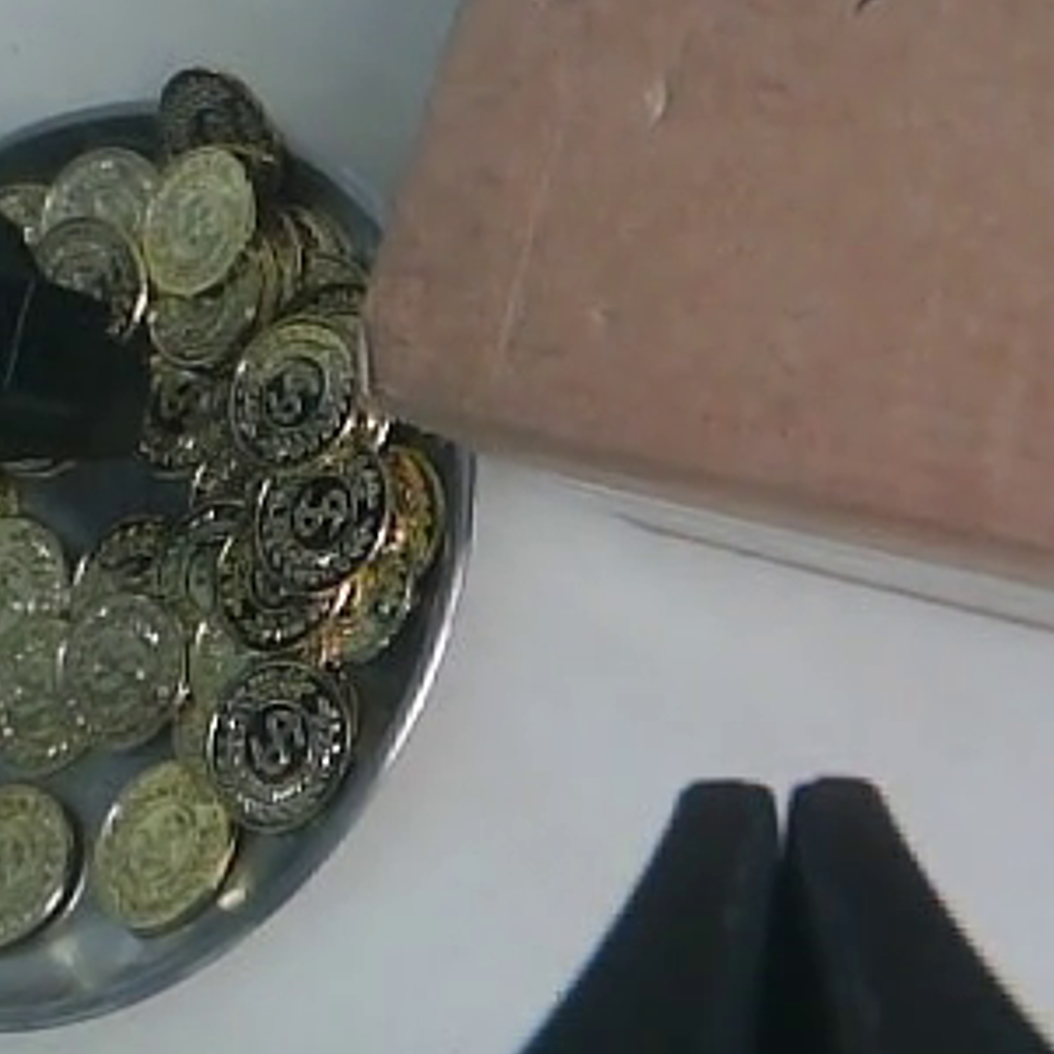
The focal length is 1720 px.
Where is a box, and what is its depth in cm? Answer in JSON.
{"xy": [936, 183], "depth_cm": 22.3}
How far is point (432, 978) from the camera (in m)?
0.341
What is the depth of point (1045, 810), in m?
0.310
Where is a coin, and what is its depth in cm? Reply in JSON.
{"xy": [1, 880], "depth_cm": 36.0}
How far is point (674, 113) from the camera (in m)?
0.238
